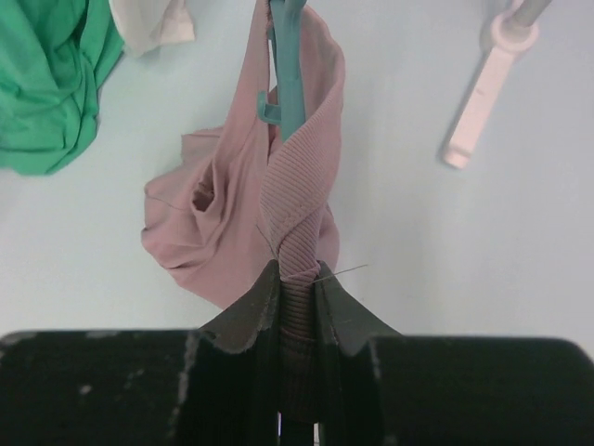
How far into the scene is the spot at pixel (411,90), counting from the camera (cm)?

45.3

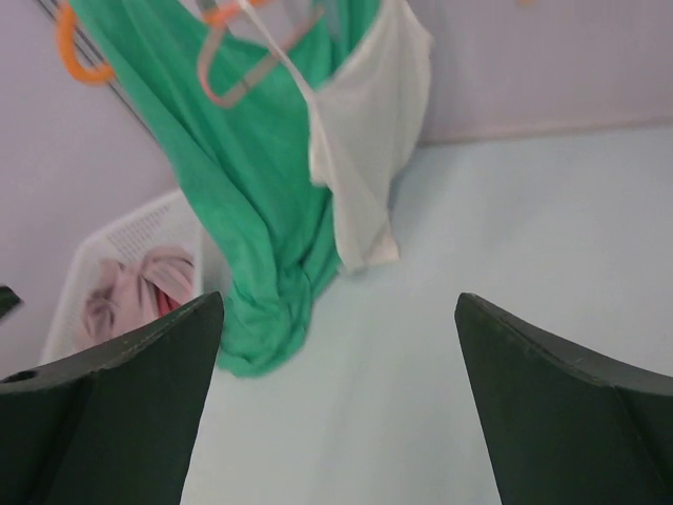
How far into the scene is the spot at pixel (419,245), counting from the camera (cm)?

59.1

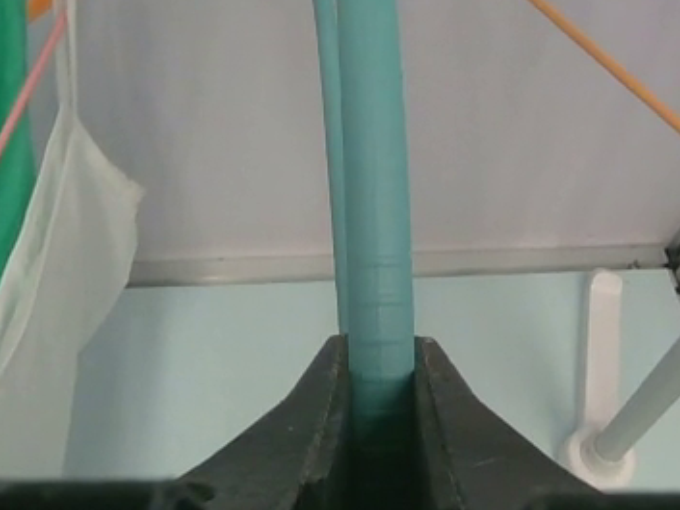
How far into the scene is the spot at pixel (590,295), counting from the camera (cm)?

68.8

